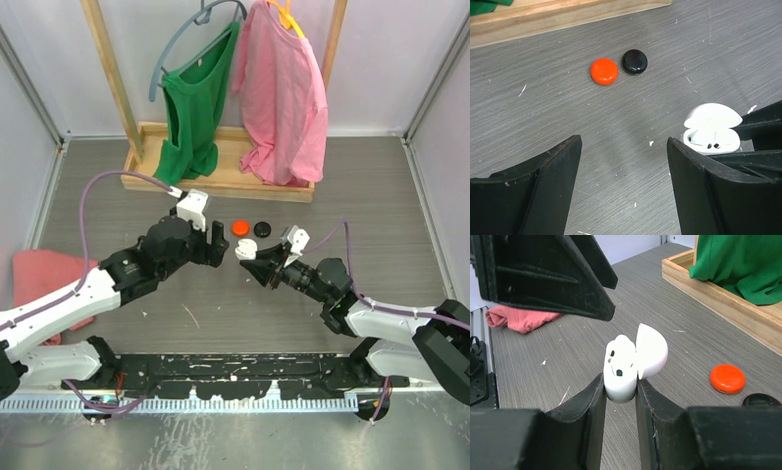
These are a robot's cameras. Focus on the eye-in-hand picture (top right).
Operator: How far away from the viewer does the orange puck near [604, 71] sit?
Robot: Approx. 0.337 m
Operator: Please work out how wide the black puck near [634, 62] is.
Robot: Approx. 0.048 m
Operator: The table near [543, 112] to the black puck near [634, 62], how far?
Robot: Approx. 0.184 m
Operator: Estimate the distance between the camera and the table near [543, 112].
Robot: Approx. 0.321 m
